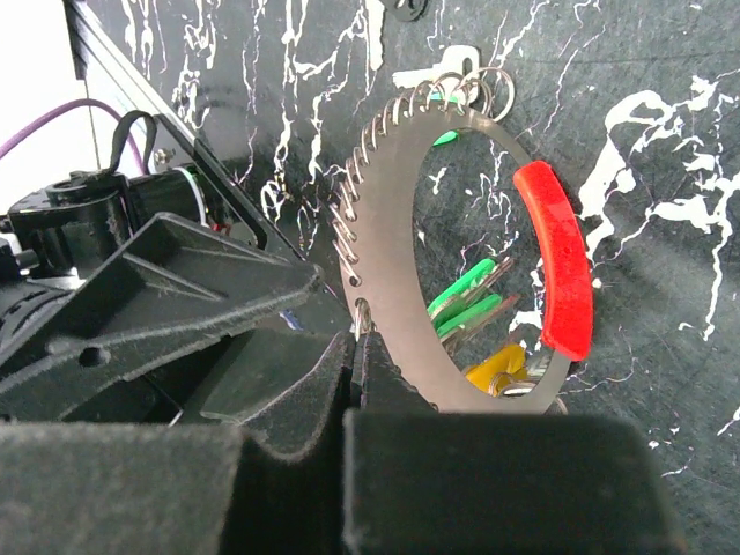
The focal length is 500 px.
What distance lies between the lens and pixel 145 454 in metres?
0.03

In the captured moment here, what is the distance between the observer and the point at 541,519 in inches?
1.16

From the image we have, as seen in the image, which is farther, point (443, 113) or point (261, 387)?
point (443, 113)

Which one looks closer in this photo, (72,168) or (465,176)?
(465,176)

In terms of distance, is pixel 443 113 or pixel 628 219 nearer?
pixel 628 219

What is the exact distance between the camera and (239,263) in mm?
196

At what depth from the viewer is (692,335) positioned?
18.0 centimetres

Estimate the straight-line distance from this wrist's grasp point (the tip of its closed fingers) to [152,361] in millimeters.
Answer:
78

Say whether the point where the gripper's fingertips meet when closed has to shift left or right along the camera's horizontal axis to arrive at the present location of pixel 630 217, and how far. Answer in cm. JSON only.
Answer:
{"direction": "right", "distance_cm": 10.1}

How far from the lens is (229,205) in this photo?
436 mm

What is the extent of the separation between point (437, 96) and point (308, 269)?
0.11 metres

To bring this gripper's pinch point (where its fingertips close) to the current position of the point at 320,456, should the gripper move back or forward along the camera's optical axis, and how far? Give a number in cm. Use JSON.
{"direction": "back", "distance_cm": 9.8}

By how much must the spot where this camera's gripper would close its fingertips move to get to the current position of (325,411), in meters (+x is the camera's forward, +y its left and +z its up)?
(-0.065, 0.004, -0.003)

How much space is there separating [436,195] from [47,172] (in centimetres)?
64.6

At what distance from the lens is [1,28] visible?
55.6cm

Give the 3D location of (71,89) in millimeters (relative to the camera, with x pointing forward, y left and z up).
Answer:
(644, 380, 239)

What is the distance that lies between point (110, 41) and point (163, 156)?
0.15 m

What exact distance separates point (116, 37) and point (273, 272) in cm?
46.8

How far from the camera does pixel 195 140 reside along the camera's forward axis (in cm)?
45.2

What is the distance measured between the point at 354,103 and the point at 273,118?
0.292 feet

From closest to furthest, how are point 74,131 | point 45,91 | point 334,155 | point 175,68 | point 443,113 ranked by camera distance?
point 443,113
point 334,155
point 175,68
point 45,91
point 74,131

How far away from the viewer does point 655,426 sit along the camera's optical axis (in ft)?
0.67

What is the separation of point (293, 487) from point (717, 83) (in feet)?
0.57

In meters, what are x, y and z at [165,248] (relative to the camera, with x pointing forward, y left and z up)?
(0.208, 0.084, 0.012)

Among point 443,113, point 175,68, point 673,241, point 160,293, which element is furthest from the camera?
point 175,68

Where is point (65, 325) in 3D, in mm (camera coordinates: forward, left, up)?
(181, 109, -17)

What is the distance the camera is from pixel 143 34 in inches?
18.18
